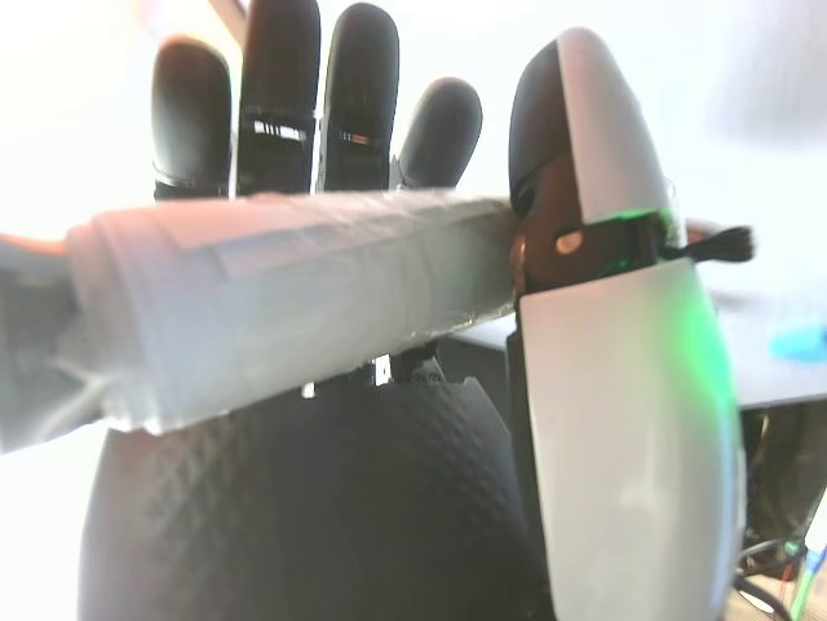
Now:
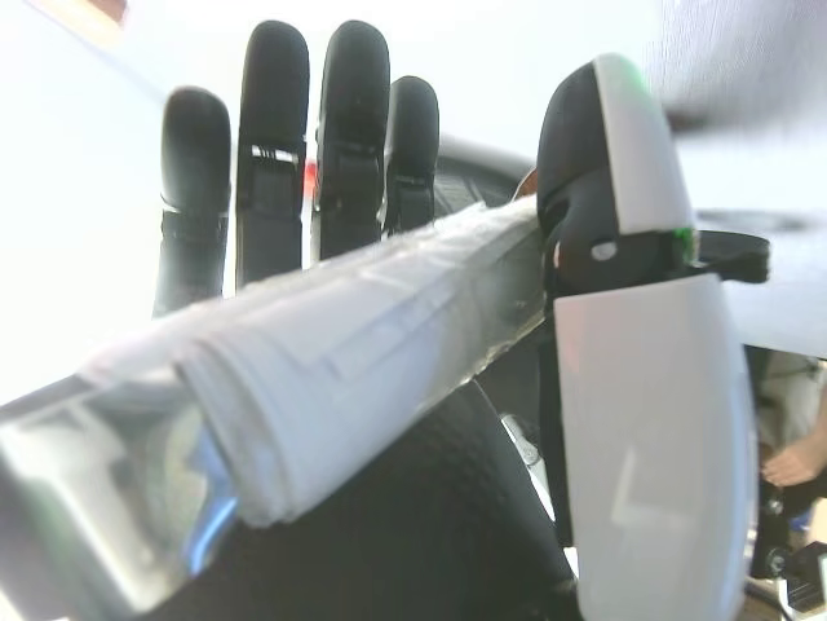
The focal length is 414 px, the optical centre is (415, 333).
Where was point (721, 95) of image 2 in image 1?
[719, 227]
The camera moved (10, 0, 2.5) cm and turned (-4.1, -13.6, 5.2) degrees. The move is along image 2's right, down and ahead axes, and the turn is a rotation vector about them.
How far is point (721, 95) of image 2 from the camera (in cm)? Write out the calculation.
In image 1: (719, 227)
Lens distortion: too large to triangulate
Depth ≈ 15.9 cm
